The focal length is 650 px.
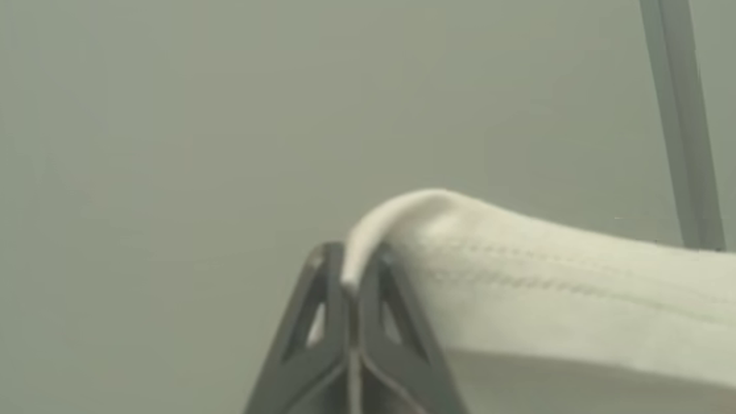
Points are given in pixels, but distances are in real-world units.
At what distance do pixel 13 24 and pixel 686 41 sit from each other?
1.742 ft

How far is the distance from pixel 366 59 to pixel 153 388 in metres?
0.29

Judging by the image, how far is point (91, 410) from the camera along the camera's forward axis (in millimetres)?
469

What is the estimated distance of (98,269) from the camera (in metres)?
0.46

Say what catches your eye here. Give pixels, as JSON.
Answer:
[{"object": "white sleeve", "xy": [639, 307]}]

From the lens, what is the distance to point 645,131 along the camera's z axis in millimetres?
579

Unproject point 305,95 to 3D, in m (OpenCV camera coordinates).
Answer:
(-0.047, -0.082, 0.478)

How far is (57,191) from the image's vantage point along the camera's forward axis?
44.0 centimetres

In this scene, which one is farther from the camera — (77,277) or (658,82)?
(658,82)

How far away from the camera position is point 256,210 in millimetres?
482

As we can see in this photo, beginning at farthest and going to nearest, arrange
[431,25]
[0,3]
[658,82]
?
[658,82] → [431,25] → [0,3]

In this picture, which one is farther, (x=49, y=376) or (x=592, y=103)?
(x=592, y=103)

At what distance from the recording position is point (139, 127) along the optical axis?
17.66 inches

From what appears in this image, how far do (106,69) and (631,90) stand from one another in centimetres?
42.5

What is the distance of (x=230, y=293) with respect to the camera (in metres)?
0.49

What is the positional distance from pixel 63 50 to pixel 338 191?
0.21 metres

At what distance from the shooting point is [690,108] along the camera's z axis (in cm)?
58.3

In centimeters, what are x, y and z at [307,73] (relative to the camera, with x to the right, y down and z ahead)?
(-4.4, -9.8, 47.6)
